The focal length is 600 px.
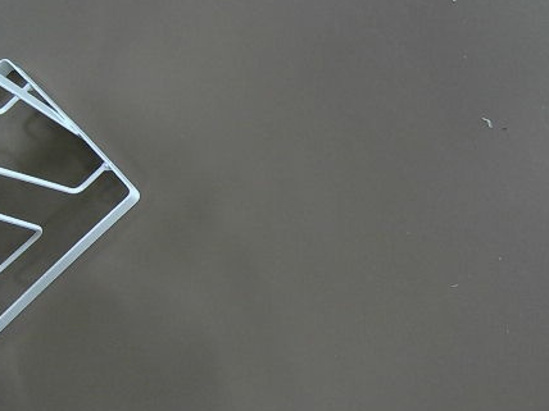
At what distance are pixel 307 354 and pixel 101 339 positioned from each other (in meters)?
0.131

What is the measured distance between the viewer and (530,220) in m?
0.361

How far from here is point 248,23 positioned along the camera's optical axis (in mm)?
410

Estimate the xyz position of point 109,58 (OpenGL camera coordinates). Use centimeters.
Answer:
(-11.3, 10.2, -42.0)

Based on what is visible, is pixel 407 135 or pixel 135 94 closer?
pixel 407 135

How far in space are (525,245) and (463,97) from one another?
0.102 m

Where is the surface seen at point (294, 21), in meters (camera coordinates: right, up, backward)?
(0.014, 0.126, -0.405)

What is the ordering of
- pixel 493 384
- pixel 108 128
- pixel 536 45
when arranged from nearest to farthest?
pixel 493 384 < pixel 536 45 < pixel 108 128

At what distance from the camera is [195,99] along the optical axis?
15.97 inches

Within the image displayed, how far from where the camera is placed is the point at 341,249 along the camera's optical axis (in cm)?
37.5

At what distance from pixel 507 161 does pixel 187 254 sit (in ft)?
0.696

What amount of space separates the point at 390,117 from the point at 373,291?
0.372 ft

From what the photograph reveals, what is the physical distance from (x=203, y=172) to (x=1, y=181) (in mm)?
137

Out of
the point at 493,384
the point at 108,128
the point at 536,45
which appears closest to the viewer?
the point at 493,384

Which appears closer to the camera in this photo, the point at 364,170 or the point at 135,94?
the point at 364,170

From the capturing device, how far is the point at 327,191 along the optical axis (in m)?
0.382

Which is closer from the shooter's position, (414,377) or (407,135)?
(414,377)

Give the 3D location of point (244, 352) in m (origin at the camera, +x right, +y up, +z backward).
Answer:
(-0.019, -0.092, -0.373)

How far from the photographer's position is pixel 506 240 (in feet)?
1.184

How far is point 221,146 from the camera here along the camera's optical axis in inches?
15.66

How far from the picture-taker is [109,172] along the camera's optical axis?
0.404m

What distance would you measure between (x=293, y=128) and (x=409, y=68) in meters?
0.087

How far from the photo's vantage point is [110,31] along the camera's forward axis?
42.3 centimetres
